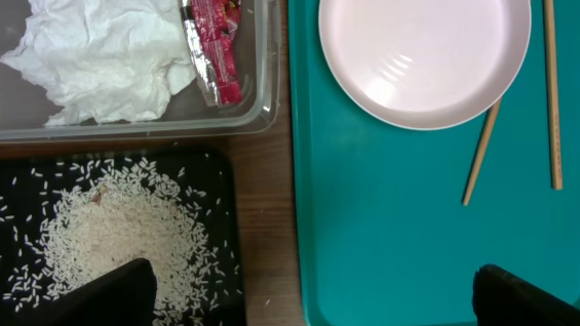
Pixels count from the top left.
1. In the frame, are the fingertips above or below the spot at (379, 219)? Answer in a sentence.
In the frame, the fingertips are below the spot at (379, 219).
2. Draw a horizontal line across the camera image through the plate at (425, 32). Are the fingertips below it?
Yes.
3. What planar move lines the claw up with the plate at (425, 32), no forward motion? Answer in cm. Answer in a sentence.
Along its own axes, the gripper should go toward the plate at (425, 32) by 9.9 centimeters to the right and 4.4 centimeters up.
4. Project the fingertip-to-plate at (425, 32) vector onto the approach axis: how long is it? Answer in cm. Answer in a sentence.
Only counting the approach direction, the plate at (425, 32) is forward of the fingertip plane by 25.1 centimeters.
